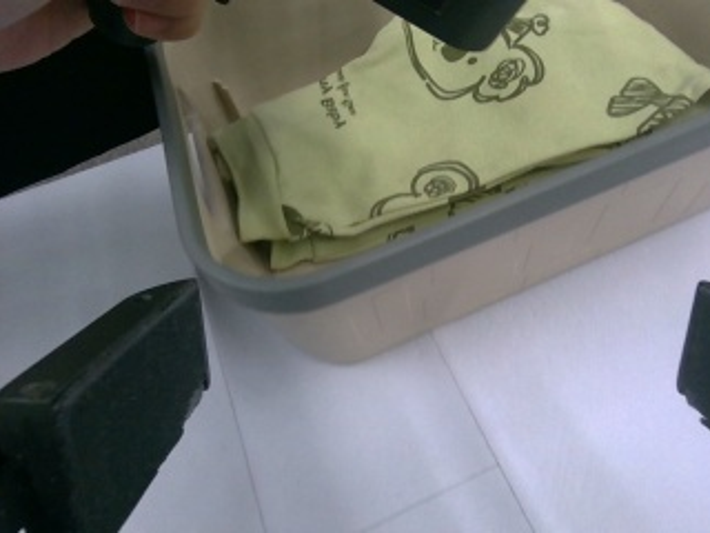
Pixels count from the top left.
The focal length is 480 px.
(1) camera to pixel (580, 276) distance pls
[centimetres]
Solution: It's 21.4 centimetres away.
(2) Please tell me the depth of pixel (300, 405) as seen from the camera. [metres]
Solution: Close to 0.210 metres.
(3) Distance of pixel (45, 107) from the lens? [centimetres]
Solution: 96.1 centimetres from the camera.
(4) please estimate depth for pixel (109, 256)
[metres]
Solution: Somewhere near 0.272 metres.
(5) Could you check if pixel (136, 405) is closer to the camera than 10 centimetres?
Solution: yes
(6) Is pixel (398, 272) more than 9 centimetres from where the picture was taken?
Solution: yes
